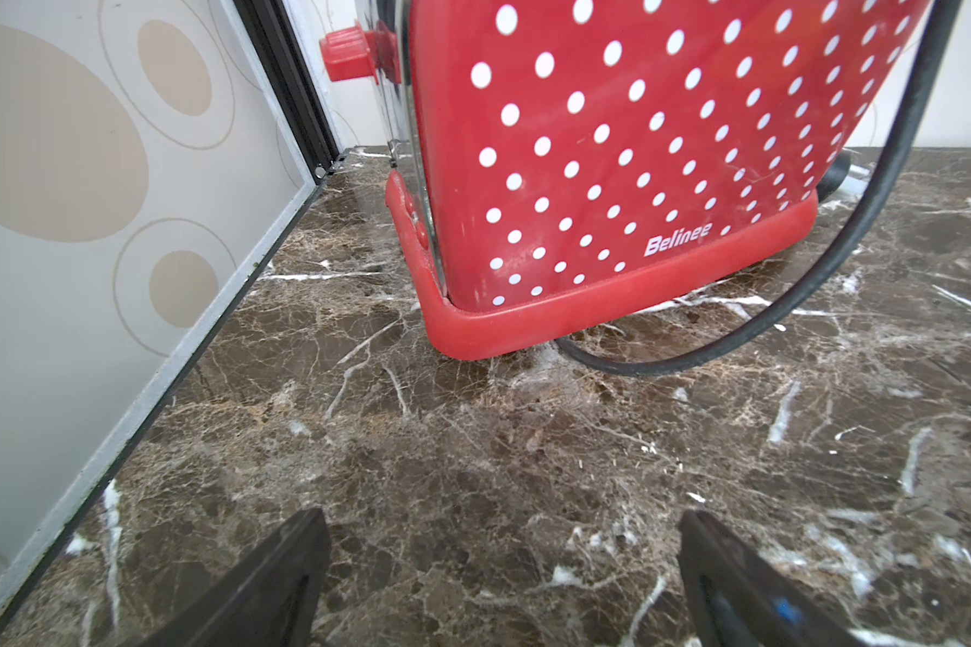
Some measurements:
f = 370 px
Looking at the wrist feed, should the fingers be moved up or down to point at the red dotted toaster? up
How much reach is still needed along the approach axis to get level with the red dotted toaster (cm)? 9.3
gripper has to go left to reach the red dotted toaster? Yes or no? no
